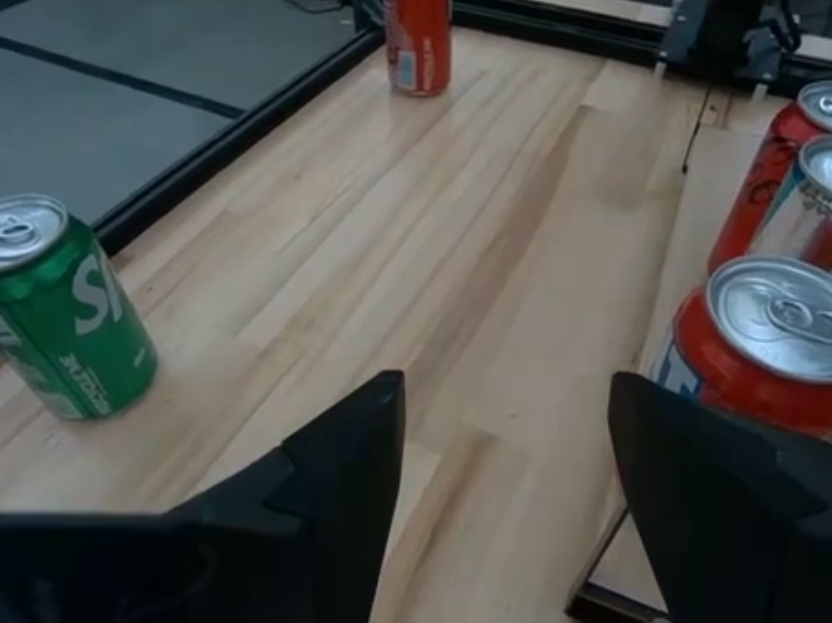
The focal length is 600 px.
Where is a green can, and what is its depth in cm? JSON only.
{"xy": [28, 281], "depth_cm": 26.9}
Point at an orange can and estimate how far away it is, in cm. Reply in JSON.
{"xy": [774, 345], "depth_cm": 18.5}
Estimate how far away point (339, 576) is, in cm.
6.8
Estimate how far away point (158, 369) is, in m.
0.373
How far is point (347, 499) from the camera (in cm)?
6.8
